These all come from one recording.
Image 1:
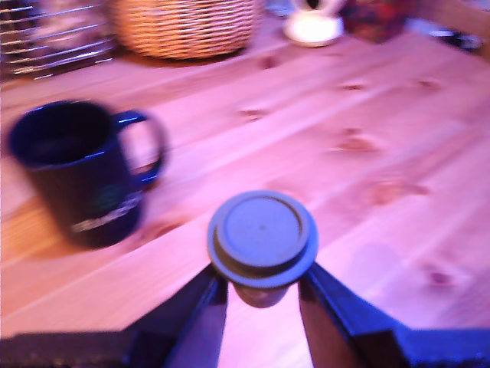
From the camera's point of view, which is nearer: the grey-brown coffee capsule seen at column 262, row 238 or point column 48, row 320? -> grey-brown coffee capsule seen at column 262, row 238
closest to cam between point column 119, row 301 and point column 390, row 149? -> point column 119, row 301
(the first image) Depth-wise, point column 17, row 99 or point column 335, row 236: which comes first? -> point column 335, row 236
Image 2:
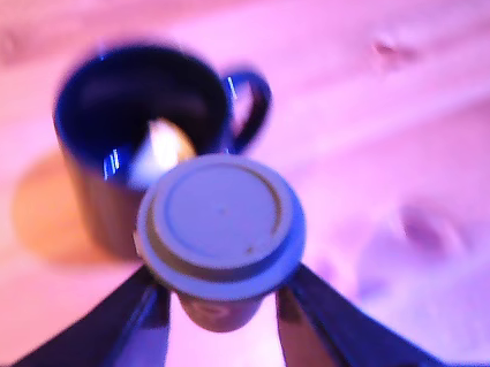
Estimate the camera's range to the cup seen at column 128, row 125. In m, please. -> 0.297
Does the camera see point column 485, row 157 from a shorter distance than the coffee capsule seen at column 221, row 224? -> nope
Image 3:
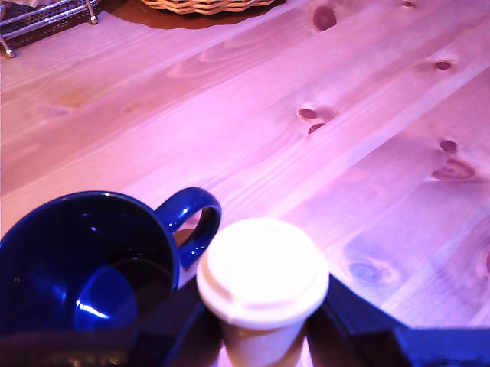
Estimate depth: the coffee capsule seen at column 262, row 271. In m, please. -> 0.084
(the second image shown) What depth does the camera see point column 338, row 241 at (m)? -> 0.319
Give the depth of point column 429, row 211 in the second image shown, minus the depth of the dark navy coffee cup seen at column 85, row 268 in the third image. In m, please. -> 0.123
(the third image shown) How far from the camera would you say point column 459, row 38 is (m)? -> 0.388
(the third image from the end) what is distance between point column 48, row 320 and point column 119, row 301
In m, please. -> 0.049
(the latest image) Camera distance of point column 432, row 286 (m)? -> 0.253
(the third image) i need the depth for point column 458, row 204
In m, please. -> 0.287
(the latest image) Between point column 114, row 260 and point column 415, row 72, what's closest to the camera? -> point column 114, row 260
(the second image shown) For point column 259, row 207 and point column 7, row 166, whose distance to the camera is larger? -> point column 7, row 166
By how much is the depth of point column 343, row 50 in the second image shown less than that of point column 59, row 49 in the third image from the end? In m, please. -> 0.071
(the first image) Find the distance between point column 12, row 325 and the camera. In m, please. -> 0.248
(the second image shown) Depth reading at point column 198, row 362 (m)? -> 0.274
